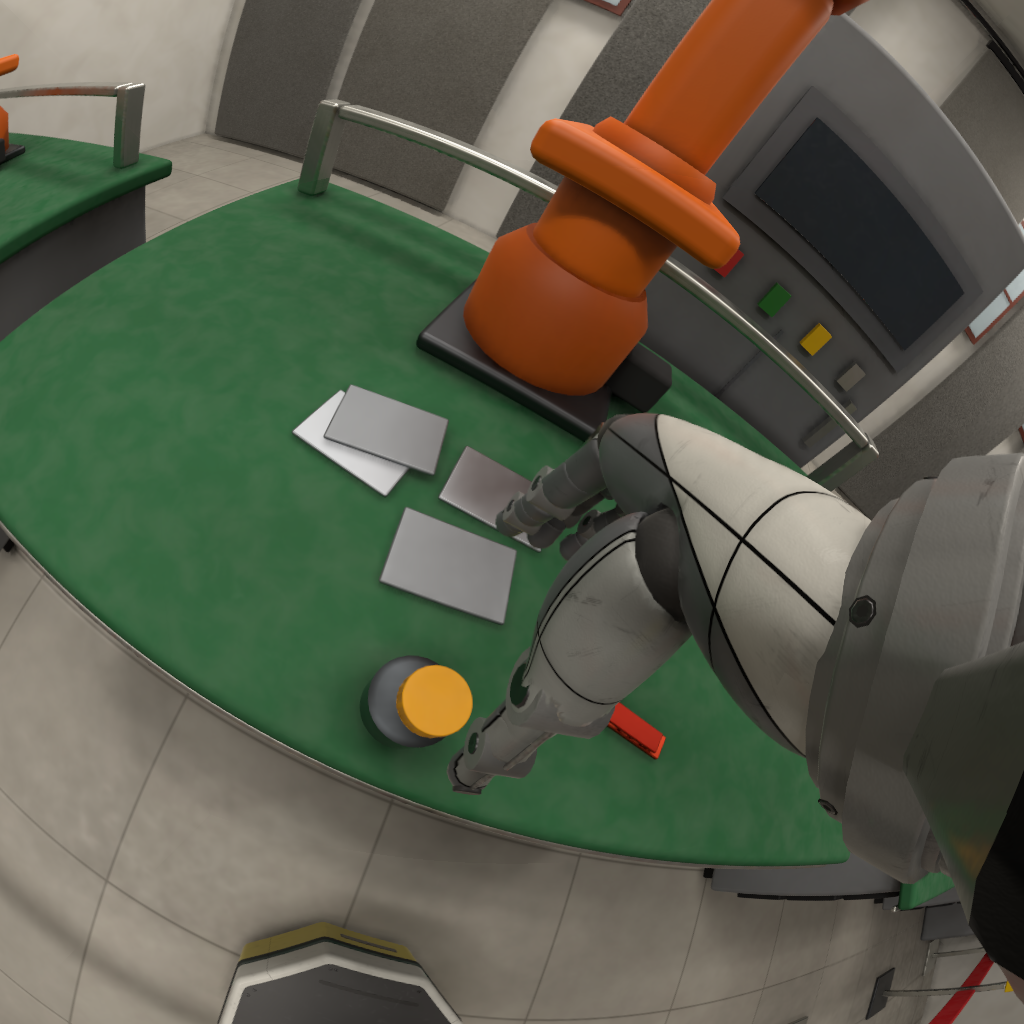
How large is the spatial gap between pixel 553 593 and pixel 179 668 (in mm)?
354

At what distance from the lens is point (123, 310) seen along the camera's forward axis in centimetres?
40.3

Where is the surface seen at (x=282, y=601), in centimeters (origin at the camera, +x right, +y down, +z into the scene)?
(-20.1, 7.9, 35.2)

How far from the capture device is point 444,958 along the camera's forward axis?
75.6 centimetres

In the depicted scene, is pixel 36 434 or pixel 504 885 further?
pixel 504 885

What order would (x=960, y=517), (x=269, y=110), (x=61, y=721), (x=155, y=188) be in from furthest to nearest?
(x=269, y=110) → (x=155, y=188) → (x=61, y=721) → (x=960, y=517)

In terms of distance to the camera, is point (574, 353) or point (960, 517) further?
point (574, 353)

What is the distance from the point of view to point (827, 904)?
47.82 inches

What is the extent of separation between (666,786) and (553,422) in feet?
1.61

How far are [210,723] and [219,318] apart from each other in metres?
0.96

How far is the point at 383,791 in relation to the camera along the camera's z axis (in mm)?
347

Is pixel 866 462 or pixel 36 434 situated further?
pixel 866 462

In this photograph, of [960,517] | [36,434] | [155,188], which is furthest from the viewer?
[155,188]

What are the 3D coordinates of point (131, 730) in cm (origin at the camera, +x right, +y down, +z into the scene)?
(-96.0, 55.1, 74.2)

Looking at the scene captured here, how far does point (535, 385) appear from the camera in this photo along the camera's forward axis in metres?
0.61

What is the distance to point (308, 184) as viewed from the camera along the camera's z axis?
2.281 feet

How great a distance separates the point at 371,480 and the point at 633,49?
303.7 centimetres

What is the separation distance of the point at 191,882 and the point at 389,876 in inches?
20.54

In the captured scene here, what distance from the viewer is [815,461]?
11.292 feet

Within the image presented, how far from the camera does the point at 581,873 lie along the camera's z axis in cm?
103.4

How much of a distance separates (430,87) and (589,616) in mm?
3467

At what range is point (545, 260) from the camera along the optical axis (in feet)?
1.65

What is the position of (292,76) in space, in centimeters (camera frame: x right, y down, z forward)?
(-166.4, -330.1, 193.1)
